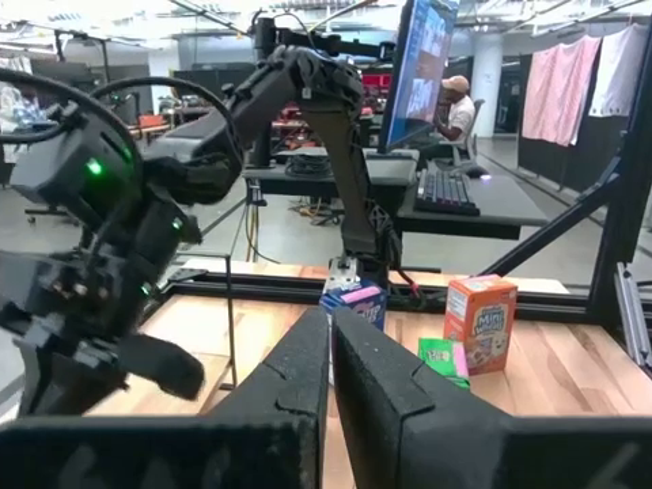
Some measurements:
Q1. Compute the norm of the vector from the surface at (110, 184) to the surface at (573, 166). Give it in meters. Roughly is fine.
A1. 5.50

Q2. What's the camera's distance to the surface at (497, 321), in meters? Roughly is fine.
A2. 0.57

Q3. Which is more close to camera, the surface at (110, 184) or the surface at (37, 23)?
A3. surface at (110, 184)

Q4. Which one is farther, camera-wise: the surface at (573, 166) or the surface at (632, 345)?
A4. surface at (573, 166)

Q5. Depth to the surface at (607, 220), please. Give it in meters. Roughly is fine.
A5. 0.68

Q6. What's the depth of the surface at (52, 40) in this frame, in meters? Roughly is fine.
A6. 4.65

Q7. Estimate the true distance between the surface at (37, 23) and the surface at (52, 40). Give it in meters. Roughly is fine.
A7. 0.20

